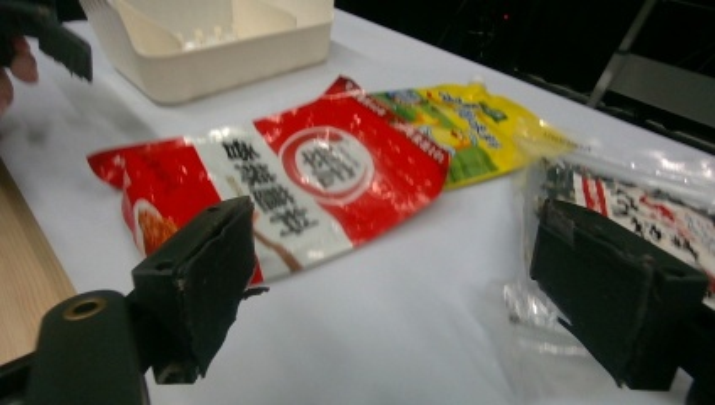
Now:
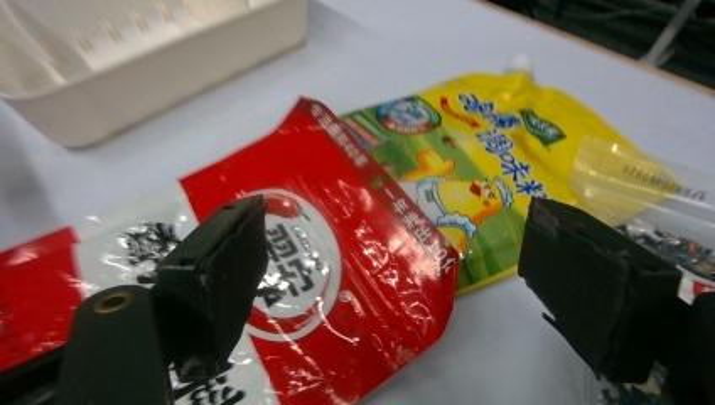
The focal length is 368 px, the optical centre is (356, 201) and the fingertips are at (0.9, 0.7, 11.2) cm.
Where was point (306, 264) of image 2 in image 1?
[348, 165]
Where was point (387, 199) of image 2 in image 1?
[402, 132]
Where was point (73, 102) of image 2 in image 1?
[178, 67]
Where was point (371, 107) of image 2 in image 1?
[382, 92]
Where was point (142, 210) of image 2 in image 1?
[230, 133]
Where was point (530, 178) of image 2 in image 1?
[487, 132]
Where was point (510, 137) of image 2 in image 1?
[473, 112]
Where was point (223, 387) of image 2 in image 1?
[304, 218]
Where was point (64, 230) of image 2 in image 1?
[180, 138]
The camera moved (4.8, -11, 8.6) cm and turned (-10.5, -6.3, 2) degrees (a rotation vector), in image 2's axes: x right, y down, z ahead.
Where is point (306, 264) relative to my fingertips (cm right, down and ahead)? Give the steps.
Same point in image 1: (348, 165)
Lens distortion: small
Without the rotation = (348, 165) rotated by (10.5, 6.3, -2) degrees = (387, 94)
Parallax in y = 94 - 264 = -170 px
Pixels from centre = 94 - 201 = -107 px
Depth = (focal length · move down - pixels from centre · move ahead) / parallax = (368 · (-11) - (-107) · 8.6) / (-170) = (-4048 - (-920.2)) / (-170) = -3127.8 / (-170) = 18.4 cm
Right of the camera = (x - centre x) · depth / focal length = (306 - 356) · 18.4 / 368 = -2.5 cm
Down from the camera = (y - centre y) · depth / focal length = (264 - 201) · 18.4 / 368 = 3.1 cm
Offset = (right, down, depth) - fingertips = (-2.5, 3.1, 18.4) - (0.9, 0.7, 11.2) = (-3.4, 2.4, 7.2) cm
Would closing now pinch that exact spot? no
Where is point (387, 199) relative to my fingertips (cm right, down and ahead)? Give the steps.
Same point in image 1: (402, 132)
Lens distortion: small
Without the rotation = (402, 132) rotated by (10.5, 6.3, -2) degrees = (444, 54)
Parallax in y = 54 - 199 = -145 px
Pixels from centre = 54 - 201 = -147 px
Depth = (focal length · move down - pixels from centre · move ahead) / parallax = (368 · (-11) - (-147) · 8.6) / (-145) = (-4048 - (-1264.2)) / (-145) = -2783.8 / (-145) = 19.2 cm
Right of the camera = (x - centre x) · depth / focal length = (387 - 356) · 19.2 / 368 = 1.6 cm
Down from the camera = (y - centre y) · depth / focal length = (199 - 201) · 19.2 / 368 = -0.1 cm
Offset = (right, down, depth) - fingertips = (1.6, -0.1, 19.2) - (0.9, 0.7, 11.2) = (0.7, -0.8, 8.0) cm
Would closing now pinch that exact spot? no
